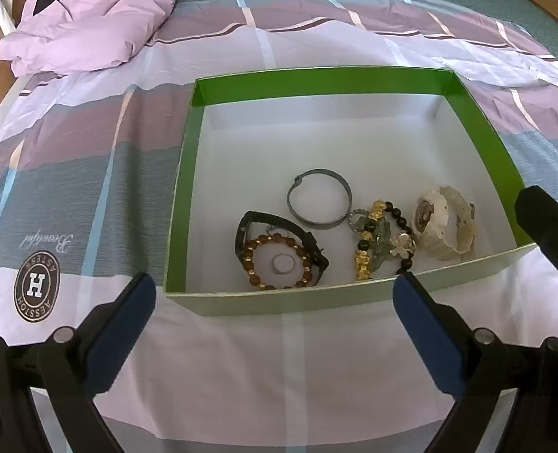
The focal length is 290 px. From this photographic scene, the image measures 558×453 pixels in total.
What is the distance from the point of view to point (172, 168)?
0.288m

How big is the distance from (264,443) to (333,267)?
0.499 ft

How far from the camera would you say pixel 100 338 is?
6.9 cm

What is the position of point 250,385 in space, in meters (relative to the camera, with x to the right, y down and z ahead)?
(-0.020, 0.119, 0.196)

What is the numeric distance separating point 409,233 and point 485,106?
0.245 metres

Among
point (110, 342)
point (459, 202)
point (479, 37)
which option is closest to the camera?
point (110, 342)

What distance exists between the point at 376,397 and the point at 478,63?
20.60 inches

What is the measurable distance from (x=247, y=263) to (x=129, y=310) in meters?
0.128

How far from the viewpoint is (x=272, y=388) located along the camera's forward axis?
0.195m

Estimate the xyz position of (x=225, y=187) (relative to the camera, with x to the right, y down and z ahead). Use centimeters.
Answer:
(-5.1, -3.7, 27.4)

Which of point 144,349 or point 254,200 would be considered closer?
point 144,349

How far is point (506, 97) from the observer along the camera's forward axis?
319 mm

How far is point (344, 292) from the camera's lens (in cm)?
17.2

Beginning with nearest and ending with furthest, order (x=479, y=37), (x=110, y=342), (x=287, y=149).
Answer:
(x=110, y=342), (x=287, y=149), (x=479, y=37)

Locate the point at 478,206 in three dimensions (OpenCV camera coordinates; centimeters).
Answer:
(20.1, -1.4, 24.7)

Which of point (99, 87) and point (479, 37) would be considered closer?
point (99, 87)

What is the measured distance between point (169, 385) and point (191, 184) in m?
0.163

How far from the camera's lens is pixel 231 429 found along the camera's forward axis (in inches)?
7.07

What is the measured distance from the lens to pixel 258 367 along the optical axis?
20.2 cm

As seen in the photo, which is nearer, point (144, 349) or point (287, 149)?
point (144, 349)

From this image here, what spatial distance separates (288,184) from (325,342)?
14.4 cm

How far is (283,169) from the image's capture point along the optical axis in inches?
11.02

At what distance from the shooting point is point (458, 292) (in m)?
0.216
